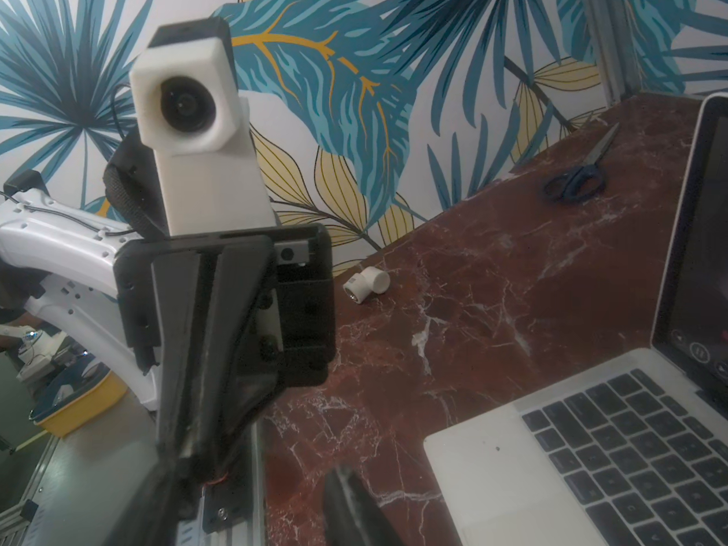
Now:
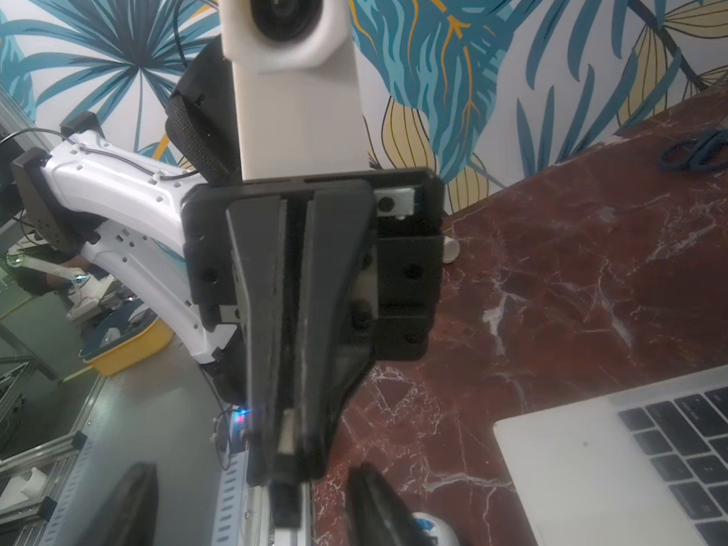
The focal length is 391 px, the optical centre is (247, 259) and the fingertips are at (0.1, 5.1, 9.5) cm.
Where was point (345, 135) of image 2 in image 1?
[250, 198]
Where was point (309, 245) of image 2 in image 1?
[216, 291]
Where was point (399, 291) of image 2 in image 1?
[300, 326]
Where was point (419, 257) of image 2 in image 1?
[314, 297]
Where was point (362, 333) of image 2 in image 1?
[270, 363]
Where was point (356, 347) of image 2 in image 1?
[264, 375]
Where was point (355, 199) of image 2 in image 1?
[255, 252]
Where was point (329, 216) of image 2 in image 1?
[233, 267]
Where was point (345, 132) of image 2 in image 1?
[250, 196]
